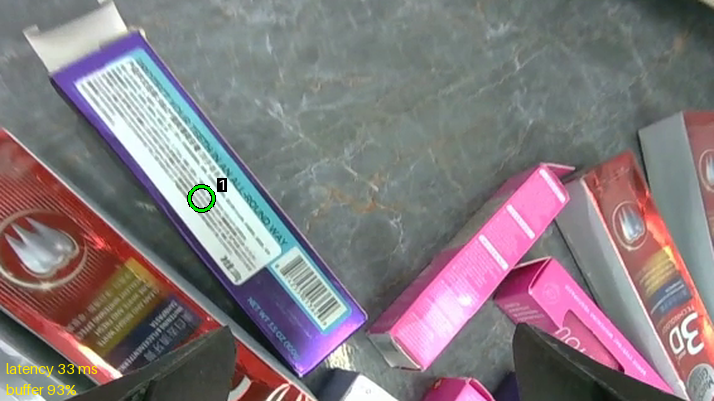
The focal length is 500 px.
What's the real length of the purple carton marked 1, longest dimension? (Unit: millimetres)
207
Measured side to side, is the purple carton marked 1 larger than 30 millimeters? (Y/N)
Y
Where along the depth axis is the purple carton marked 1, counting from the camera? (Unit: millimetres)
241
